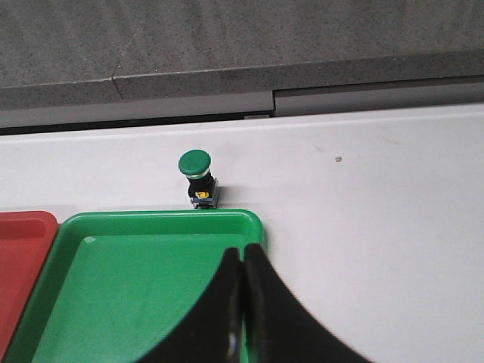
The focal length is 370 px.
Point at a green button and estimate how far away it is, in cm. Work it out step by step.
Location: (193, 162)
Edge pixels: (178, 162), (209, 162)
Size in pixels = 209 - 178 = 31 px
True size ~ 3.6 cm
Depth = focal length * true size / size in pixels = 370 * 3.6 / 31 = 43.0 cm
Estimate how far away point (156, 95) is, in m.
0.544
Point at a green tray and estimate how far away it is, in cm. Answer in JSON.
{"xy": [123, 275], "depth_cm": 42.9}
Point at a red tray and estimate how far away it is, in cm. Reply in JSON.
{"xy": [27, 232], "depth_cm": 47.6}
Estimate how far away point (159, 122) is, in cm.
60.4
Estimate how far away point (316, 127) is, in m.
0.546
